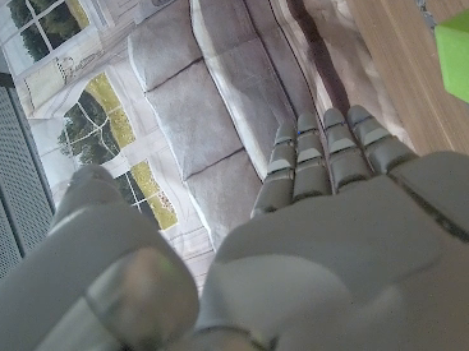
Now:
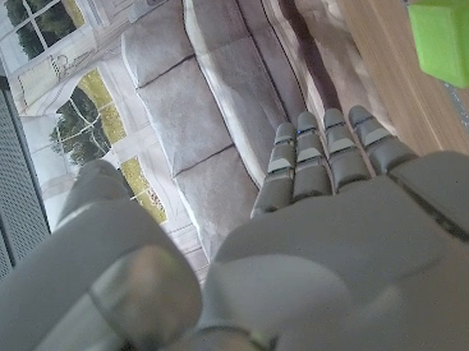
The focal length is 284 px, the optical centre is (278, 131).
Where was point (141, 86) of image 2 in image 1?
[149, 89]
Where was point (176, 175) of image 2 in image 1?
[187, 179]
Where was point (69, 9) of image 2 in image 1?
[73, 10]
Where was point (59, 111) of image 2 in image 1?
[67, 115]
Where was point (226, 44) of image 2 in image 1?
[235, 46]
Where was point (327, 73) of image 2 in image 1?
[337, 74]
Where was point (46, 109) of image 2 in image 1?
[54, 112]
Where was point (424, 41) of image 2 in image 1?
[452, 64]
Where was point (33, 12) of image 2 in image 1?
[37, 13]
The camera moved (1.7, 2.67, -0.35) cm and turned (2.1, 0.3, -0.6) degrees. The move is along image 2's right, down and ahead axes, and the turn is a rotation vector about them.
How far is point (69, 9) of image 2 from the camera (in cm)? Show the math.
Same point in image 1: (73, 10)
Lens distortion: small, but non-square pixels can throw off triangulation
Depth: about 71.5 cm
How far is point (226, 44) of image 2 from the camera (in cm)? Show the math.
Same point in image 1: (235, 46)
Lens distortion: small, but non-square pixels can throw off triangulation
Depth: about 58.5 cm
